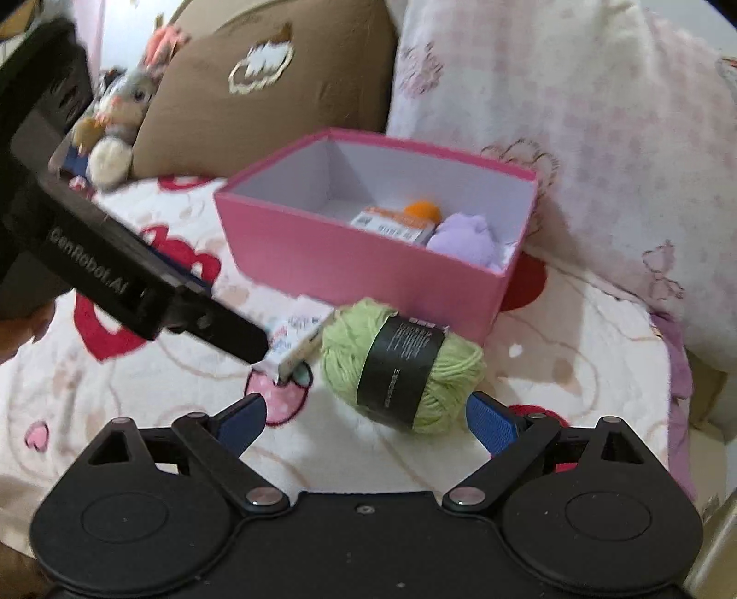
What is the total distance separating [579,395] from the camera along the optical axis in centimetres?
25.0

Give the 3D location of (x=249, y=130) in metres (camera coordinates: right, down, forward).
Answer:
(-0.185, -0.304, 0.469)

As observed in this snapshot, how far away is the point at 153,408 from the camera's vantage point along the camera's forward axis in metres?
0.258

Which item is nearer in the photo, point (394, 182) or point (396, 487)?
point (396, 487)

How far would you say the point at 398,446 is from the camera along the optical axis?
238mm

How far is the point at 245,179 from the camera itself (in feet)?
1.091

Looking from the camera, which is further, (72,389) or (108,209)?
(108,209)

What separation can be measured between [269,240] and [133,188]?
1.865ft

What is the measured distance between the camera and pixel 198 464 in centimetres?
6.5

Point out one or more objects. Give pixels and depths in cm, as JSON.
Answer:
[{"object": "plush rabbit", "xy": [122, 108], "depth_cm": 56.9}, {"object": "pink checked pillow", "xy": [576, 138], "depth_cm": 28.3}, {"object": "brown pillow", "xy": [258, 83], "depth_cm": 42.6}]

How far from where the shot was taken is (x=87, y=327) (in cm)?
32.2

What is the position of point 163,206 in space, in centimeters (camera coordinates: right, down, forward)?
(-36.6, -20.7, 52.3)

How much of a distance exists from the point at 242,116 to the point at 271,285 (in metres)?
0.327

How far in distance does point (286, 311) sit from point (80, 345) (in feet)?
0.859

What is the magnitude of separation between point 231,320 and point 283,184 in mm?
305

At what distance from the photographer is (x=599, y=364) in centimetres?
26.7

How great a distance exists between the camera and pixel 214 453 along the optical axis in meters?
0.068

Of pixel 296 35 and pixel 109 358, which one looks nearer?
pixel 109 358
